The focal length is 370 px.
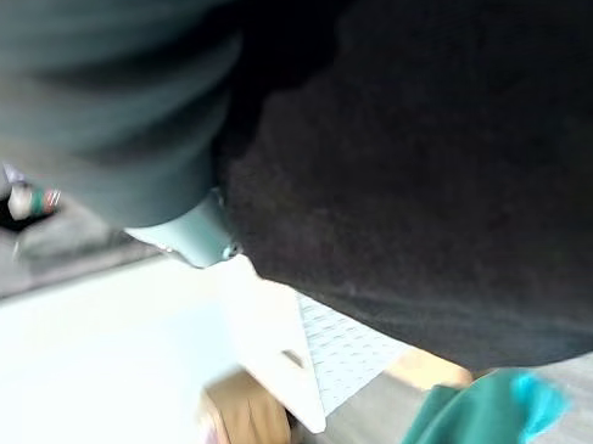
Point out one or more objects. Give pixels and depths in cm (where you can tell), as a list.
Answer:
- basket (334, 360)
- black cloth (492, 164): 7.0 cm

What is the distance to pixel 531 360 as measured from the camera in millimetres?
121

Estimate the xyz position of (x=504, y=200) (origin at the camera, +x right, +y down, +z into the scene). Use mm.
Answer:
(41, -4, 70)

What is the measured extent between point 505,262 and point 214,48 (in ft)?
0.23

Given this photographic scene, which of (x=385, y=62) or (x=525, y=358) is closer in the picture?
(x=385, y=62)

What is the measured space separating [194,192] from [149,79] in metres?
0.03

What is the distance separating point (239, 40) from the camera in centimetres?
7.5

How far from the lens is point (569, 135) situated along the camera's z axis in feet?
0.20

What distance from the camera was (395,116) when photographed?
7.7 cm

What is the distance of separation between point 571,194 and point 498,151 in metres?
0.01

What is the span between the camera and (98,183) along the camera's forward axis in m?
0.09

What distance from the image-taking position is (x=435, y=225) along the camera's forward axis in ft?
0.26

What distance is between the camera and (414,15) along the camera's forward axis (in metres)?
0.07

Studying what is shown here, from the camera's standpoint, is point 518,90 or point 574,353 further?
point 574,353

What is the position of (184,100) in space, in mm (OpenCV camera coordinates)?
(-22, -24, 75)

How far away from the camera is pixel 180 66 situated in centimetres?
6.8
